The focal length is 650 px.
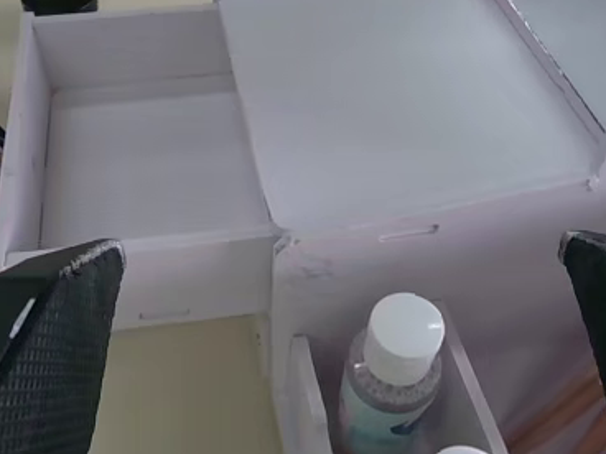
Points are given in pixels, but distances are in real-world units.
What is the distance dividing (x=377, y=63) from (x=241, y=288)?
11.4 centimetres

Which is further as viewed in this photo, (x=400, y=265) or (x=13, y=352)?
(x=400, y=265)

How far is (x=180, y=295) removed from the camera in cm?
21.9

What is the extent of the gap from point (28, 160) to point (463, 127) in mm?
169

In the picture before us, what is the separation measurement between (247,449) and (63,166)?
0.15 m

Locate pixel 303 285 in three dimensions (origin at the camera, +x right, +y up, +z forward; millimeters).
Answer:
(0, -20, 227)

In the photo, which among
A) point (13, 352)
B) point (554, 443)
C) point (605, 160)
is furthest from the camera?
point (554, 443)

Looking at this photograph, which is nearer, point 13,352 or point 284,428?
point 13,352

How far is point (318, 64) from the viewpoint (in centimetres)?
26.7

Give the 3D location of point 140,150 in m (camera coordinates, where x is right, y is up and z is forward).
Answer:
(-0.074, 0.035, 0.289)

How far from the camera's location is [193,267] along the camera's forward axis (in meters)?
0.21

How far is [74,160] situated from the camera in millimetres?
283

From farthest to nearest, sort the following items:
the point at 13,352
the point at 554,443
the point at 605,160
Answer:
the point at 554,443
the point at 605,160
the point at 13,352

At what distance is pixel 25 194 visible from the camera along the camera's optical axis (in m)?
0.24

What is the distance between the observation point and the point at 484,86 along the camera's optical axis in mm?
265

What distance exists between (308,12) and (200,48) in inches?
2.20

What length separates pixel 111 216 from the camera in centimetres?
26.4

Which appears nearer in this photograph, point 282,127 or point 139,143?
point 282,127

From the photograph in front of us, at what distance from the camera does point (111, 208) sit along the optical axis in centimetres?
26.7

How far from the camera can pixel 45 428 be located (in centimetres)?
7.1

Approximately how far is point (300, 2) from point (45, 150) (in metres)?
0.13

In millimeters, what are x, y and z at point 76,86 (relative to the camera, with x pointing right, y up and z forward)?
(-109, 67, 302)

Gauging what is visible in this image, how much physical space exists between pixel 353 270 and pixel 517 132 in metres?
0.09
